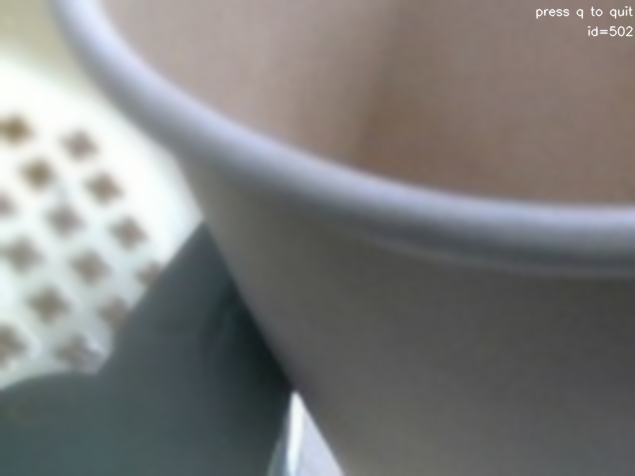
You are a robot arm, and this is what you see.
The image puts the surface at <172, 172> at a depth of 0.19 m.
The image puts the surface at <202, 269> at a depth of 0.09 m.
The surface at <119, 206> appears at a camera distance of 0.18 m.
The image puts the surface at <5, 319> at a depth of 0.16 m.
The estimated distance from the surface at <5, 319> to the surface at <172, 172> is 0.05 m.
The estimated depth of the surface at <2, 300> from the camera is 0.16 m.
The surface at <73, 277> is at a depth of 0.17 m.
